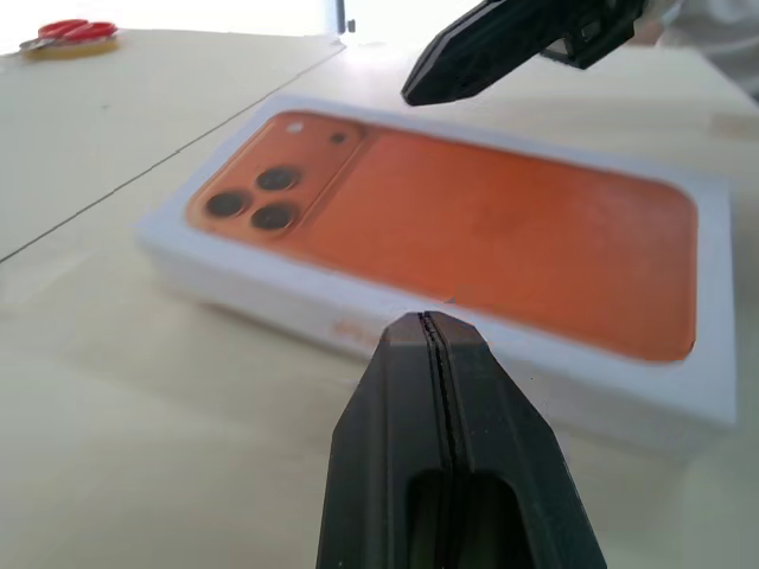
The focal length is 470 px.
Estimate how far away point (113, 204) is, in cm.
26.5
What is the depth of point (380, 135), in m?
0.20
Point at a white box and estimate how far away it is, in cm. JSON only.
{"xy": [670, 408], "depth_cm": 11.3}
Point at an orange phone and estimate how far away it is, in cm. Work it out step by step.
Pixel: (435, 218)
Edges: (238, 149), (693, 284)
Apparent span = sqrt((693 - 238)**2 + (284 - 149)**2) = 475 px
Real span ~ 17.3 cm
Distance = focal length * real span / apparent span = 470 * 17.3 / 475 = 17.1 cm
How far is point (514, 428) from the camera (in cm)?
6.3
